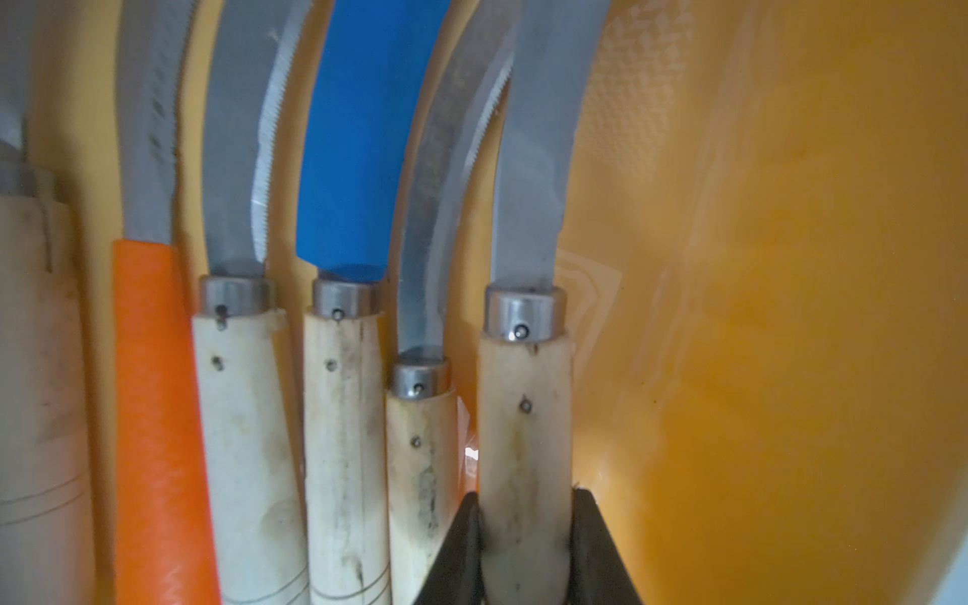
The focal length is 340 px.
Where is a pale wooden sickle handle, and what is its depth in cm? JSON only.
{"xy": [522, 370], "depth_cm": 6.9}
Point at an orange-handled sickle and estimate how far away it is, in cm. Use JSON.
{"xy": [166, 572], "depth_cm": 9.2}
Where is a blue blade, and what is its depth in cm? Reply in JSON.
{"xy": [381, 34], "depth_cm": 7.7}
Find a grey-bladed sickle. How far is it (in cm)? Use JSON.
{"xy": [479, 66], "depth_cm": 7.9}
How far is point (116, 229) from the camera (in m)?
0.091
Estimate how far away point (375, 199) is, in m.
0.086
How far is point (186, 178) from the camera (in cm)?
8.6
